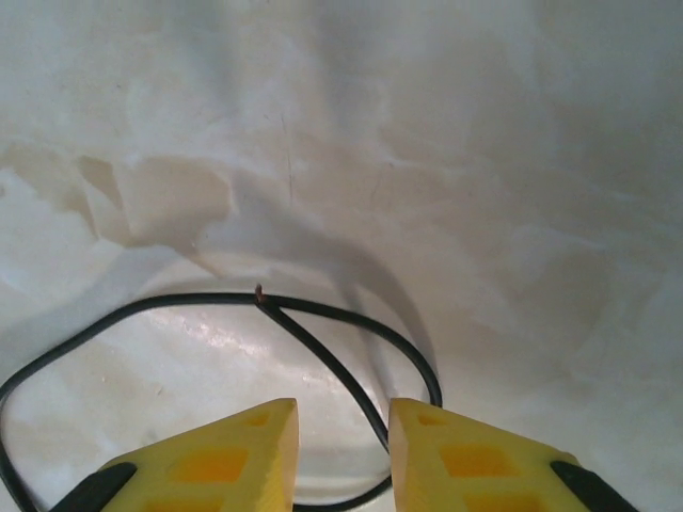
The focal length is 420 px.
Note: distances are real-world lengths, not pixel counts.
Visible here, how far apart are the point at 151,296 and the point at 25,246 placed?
0.120 feet

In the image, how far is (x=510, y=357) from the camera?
0.357ft

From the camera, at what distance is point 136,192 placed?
0.11m

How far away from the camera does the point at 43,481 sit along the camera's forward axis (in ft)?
0.43

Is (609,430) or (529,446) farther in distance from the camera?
(609,430)

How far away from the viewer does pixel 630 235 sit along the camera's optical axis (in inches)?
3.90

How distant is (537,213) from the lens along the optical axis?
10.0 cm

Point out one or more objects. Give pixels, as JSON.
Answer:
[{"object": "black cable", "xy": [321, 353]}]

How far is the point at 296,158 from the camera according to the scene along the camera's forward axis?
0.10 meters

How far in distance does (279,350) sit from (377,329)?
2.7 centimetres

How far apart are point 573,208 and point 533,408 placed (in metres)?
0.05

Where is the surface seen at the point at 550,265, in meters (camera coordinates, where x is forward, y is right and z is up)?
(0.102, 0.051, -0.001)

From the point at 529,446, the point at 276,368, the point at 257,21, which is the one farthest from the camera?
the point at 276,368

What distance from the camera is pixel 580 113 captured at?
3.69 inches

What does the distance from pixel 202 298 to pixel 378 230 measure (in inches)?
1.96

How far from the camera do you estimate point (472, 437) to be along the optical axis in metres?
0.07

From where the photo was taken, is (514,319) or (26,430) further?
(26,430)

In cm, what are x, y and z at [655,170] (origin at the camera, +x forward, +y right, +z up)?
(9.5, 7.2, 2.1)
